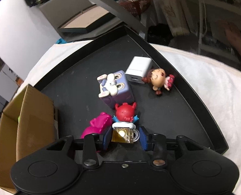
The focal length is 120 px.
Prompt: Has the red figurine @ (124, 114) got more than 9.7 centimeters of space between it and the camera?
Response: Yep

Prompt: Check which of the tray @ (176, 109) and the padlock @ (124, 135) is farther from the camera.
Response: tray

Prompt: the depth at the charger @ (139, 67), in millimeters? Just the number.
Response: 201

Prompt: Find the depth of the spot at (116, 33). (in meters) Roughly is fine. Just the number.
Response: 0.30

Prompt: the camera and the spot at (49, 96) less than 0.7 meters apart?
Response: Yep

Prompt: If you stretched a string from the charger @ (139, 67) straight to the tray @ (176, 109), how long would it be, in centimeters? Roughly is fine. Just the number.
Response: 10

